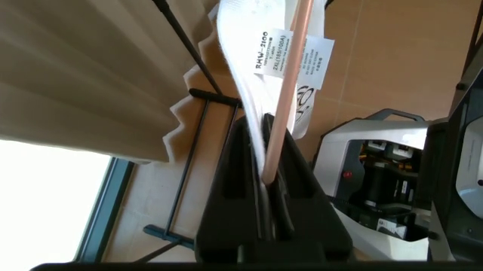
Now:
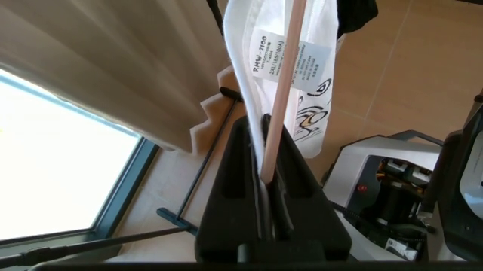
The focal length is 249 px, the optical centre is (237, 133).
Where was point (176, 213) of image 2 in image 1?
[164, 228]
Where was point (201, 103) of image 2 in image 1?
[171, 108]
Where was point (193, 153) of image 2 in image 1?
[171, 162]
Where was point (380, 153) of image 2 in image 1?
[360, 136]
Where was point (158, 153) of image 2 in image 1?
[134, 169]
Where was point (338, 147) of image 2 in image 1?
[319, 136]
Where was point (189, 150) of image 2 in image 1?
[166, 160]
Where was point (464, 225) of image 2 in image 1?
[466, 227]
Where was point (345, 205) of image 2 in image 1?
[333, 194]
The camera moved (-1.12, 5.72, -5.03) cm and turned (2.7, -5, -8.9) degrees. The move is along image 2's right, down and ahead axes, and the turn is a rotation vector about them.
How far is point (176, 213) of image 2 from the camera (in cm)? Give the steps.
Match in image 1: (164, 228)
Lens distortion: small
Corrected for the turn = (164, 228) rotated by (-2.7, 5, 8.9) degrees = (171, 228)
Disparity in y = 228 - 213 = 15 px
Pixels from centre = 228 - 133 = 95 px
Depth = (focal length * move down - pixels from centre * move ahead) / disparity = (249 * 5.72 - 95 * (-5.03)) / 15 = (1424.28 - (-477.85)) / 15 = 1902.13 / 15 = 126.8 cm
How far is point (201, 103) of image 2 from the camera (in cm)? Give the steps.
Match in image 1: (171, 108)
Lens distortion: small
Corrected for the turn = (171, 108) rotated by (-2.7, 5, 8.9) degrees = (198, 112)
Disparity in y = 112 - 103 = 9 px, too small to triangulate
Depth by eye ~ 140.2 cm
